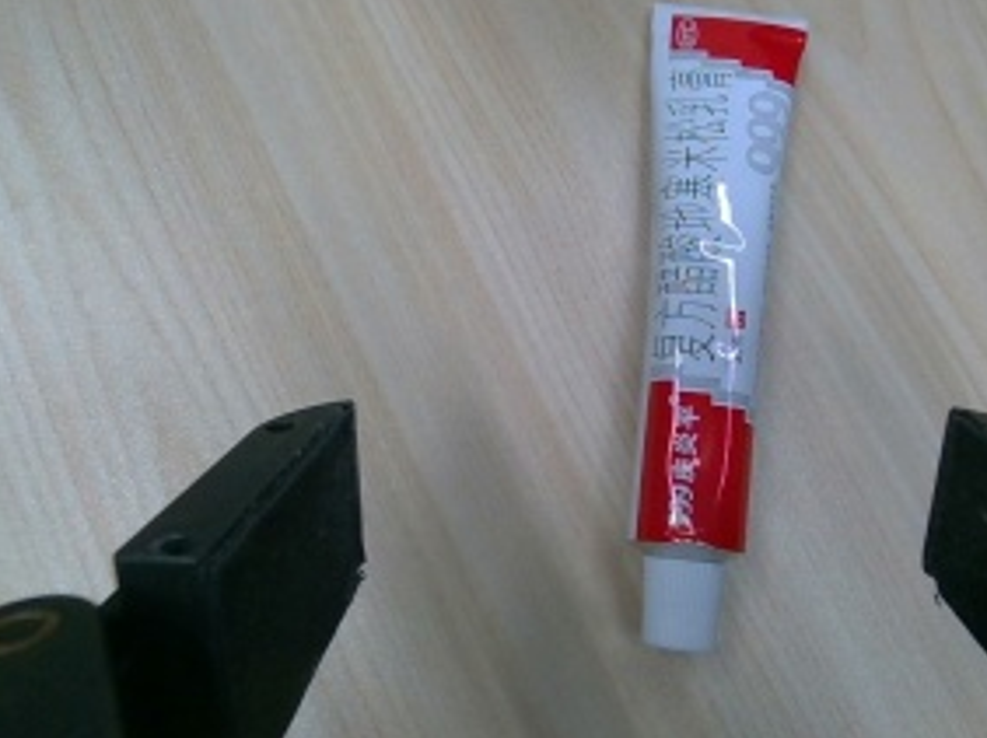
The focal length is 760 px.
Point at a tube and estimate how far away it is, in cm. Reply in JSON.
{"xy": [726, 54], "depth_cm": 15.9}
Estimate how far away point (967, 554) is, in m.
0.090
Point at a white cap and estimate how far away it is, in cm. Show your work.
Pixel: (680, 582)
Endpoints: (674, 647), (685, 560)
Span in pixels = sqrt((685 - 674)^2 + (647 - 560)^2) = 88 px
Physical span ≈ 1.5 cm
Distance from the camera = focal length * physical span / span in pixels = 760 * 1.5 / 88 = 13.0 cm
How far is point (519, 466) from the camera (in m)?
0.151
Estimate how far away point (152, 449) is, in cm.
14.0
